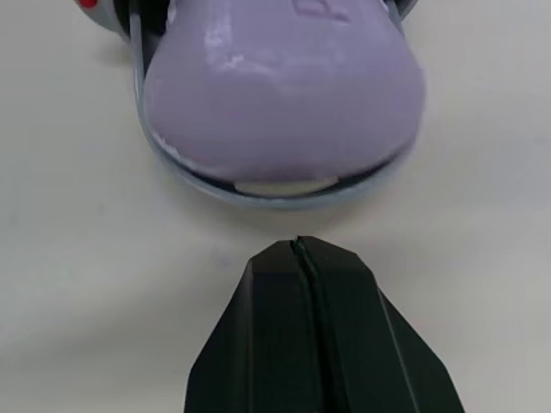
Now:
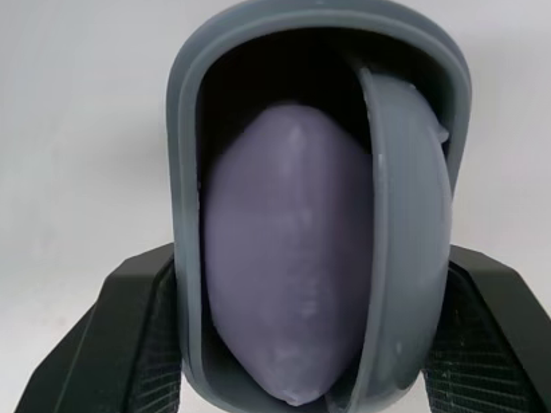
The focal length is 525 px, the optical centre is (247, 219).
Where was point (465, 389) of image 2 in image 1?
on the gripper
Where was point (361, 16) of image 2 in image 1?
moved
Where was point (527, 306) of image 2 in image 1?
on the gripper
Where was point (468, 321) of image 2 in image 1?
on the gripper
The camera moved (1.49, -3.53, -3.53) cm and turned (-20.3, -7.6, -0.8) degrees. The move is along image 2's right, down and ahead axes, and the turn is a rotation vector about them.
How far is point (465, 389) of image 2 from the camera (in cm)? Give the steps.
In image 1: it moves with the camera, so can't triangulate
Estimated depth ≈ 7.1 cm
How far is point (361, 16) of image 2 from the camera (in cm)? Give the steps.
In image 1: it moved, so can't triangulate
Estimated depth ≈ 6.4 cm
